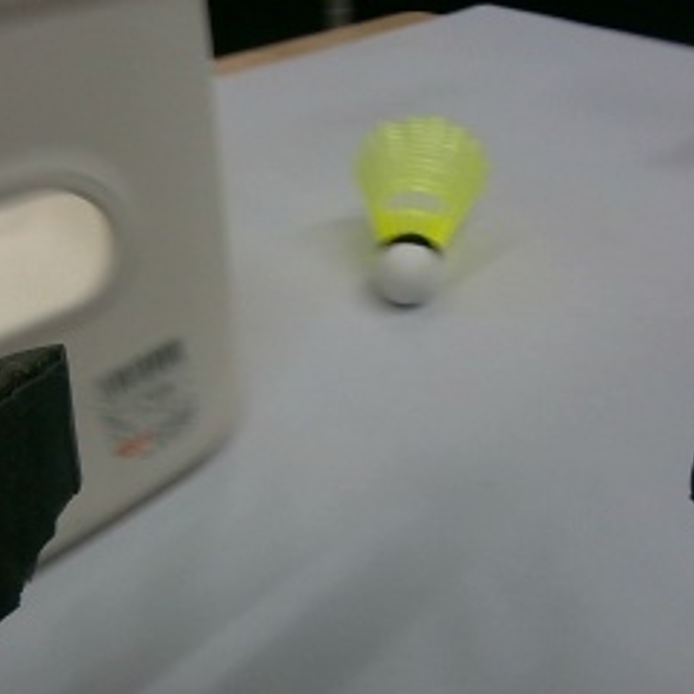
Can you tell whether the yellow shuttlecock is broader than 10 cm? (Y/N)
N
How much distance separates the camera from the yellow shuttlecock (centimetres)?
The camera sees the yellow shuttlecock at a depth of 28.1 cm.
